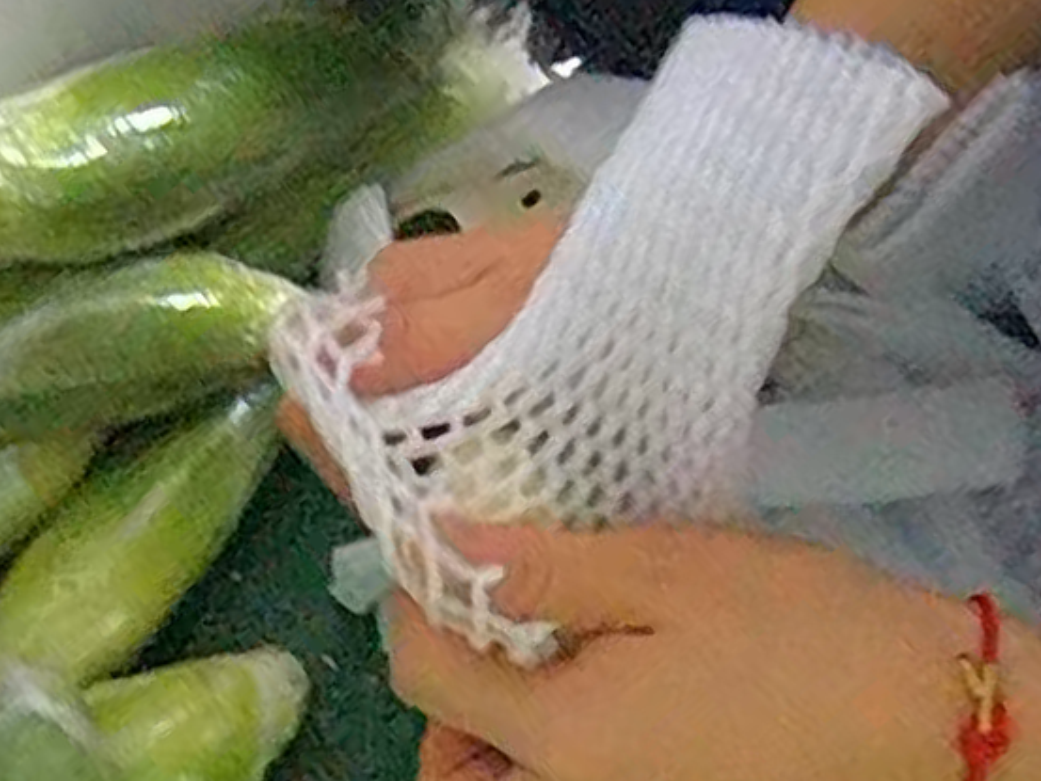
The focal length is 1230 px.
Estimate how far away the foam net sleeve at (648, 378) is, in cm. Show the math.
Edges: (360, 516), (945, 99)
True size ~ 14.5 cm
Size in pixels = sqrt((945 - 360)**2 + (516 - 99)**2) = 718 px
Depth = focal length * true size / size in pixels = 1230 * 14.5 / 718 = 24.8 cm
